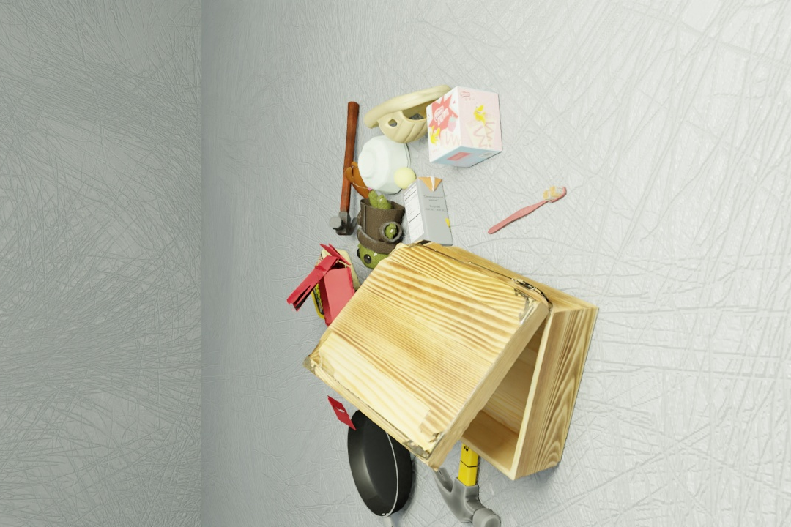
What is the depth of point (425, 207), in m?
1.140
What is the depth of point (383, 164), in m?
1.264
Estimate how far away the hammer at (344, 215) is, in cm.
144.9
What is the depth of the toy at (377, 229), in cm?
130.0
